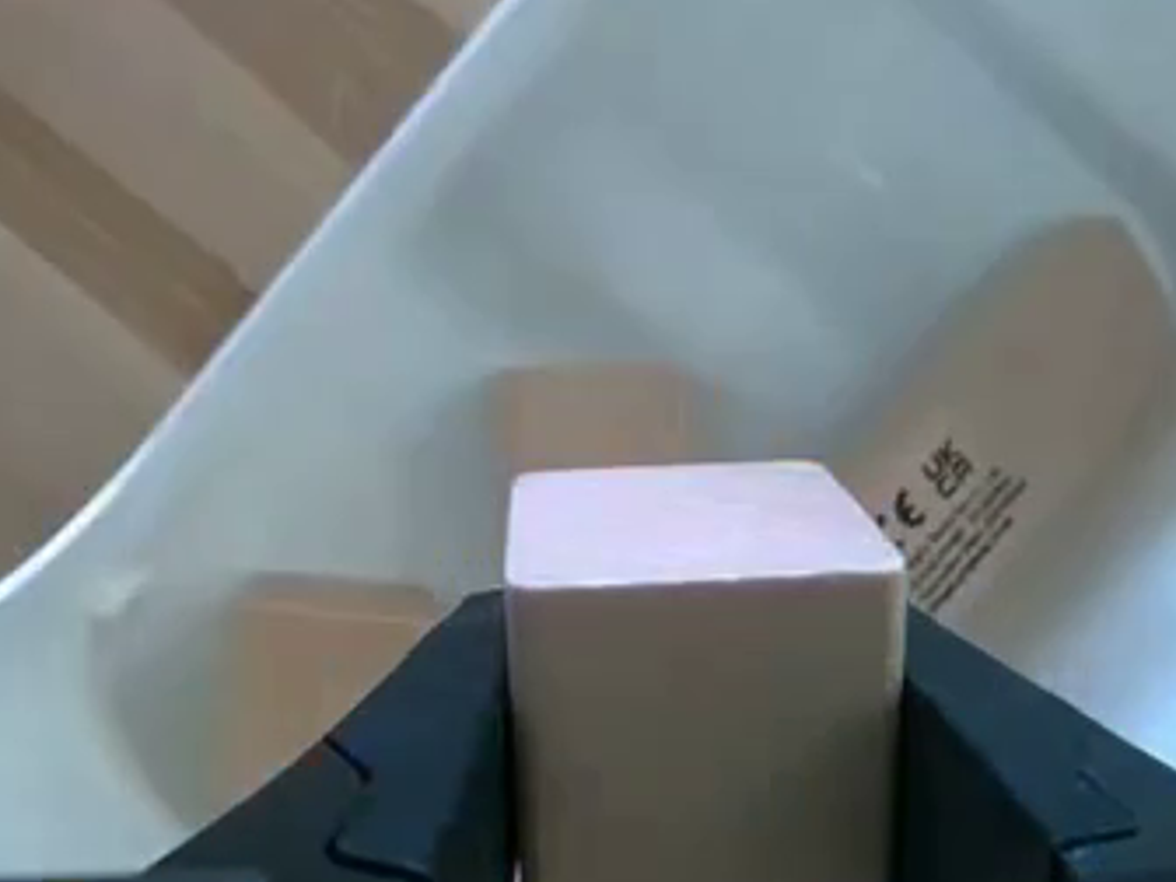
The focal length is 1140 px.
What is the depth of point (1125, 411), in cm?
20.5
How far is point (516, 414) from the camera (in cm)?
18.5
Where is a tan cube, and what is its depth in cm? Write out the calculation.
Location: (589, 411)
Opposite edges: (497, 422), (700, 408)
Size in the image = √((700 - 497)² + (422 - 408)²) = 203 px
Actual size ≈ 3.4 cm
Depth = focal length × actual size / size in the image = 1140 × 3.4 / 203 = 19.1 cm
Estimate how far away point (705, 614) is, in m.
0.083
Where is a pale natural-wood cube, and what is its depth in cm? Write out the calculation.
Location: (705, 579)
Opposite edges: (517, 707), (899, 692)
Size in the image = √((899 - 517)² + (707 - 692)²) = 382 px
Actual size ≈ 2.8 cm
Depth = focal length × actual size / size in the image = 1140 × 2.8 / 382 = 8.4 cm
